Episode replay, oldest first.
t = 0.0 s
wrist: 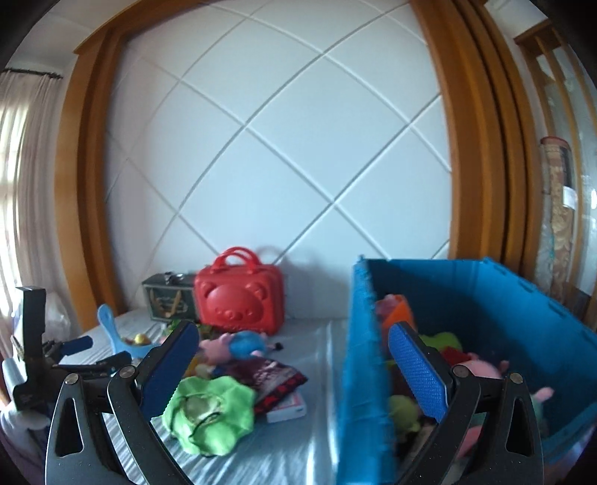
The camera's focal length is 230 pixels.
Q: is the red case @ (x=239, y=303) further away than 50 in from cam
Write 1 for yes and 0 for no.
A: 0
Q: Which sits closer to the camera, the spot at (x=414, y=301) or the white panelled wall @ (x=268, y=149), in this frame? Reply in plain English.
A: It's the spot at (x=414, y=301).
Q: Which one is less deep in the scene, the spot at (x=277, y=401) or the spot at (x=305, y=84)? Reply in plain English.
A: The spot at (x=277, y=401) is in front.
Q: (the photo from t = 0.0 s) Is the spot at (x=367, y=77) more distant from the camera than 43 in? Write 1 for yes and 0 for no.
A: 0
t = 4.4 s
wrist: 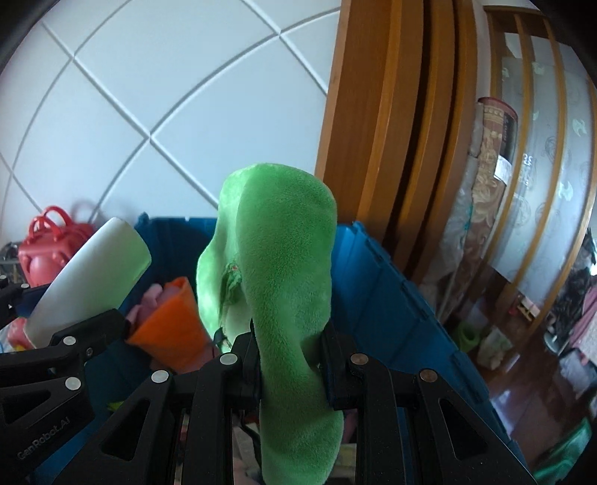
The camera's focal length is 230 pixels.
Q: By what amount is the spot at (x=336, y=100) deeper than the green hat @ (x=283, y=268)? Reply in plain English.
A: The gap is 12.5 in.
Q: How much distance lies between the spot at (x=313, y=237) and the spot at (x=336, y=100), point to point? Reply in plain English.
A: Roughly 17.9 in.
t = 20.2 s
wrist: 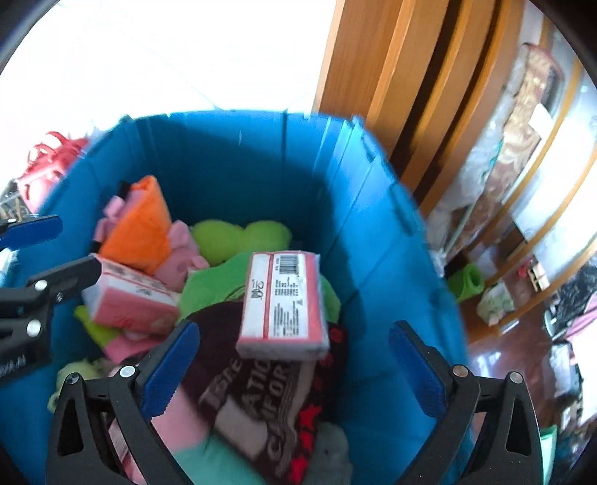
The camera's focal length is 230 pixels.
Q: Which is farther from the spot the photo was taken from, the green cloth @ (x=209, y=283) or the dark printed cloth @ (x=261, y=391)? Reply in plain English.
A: The green cloth is the farther one.
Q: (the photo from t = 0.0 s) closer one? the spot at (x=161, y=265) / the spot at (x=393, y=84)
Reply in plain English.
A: The spot at (x=393, y=84) is the nearer one.
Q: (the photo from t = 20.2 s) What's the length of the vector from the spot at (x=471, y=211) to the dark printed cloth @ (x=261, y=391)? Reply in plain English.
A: I get 33.9 in.
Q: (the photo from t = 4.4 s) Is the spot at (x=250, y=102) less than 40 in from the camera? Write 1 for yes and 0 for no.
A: 1
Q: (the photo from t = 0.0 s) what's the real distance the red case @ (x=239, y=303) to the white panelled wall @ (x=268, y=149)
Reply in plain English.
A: They're about 20.4 in apart.
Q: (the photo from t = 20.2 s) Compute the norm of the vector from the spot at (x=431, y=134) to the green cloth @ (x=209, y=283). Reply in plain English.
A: I get 23.1 in.
